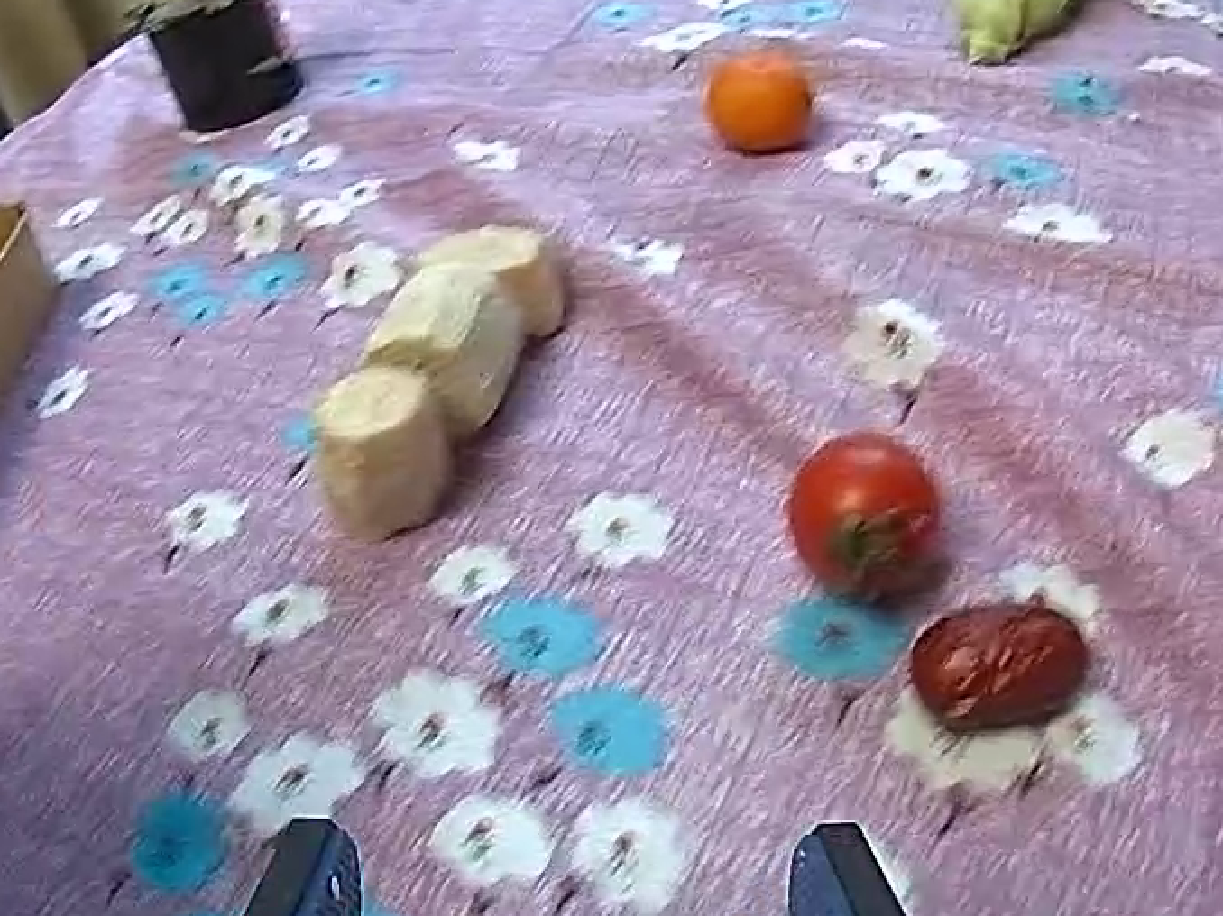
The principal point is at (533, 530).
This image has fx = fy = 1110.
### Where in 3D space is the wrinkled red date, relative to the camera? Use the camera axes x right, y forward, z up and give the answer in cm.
(7.0, 17.6, -1.8)

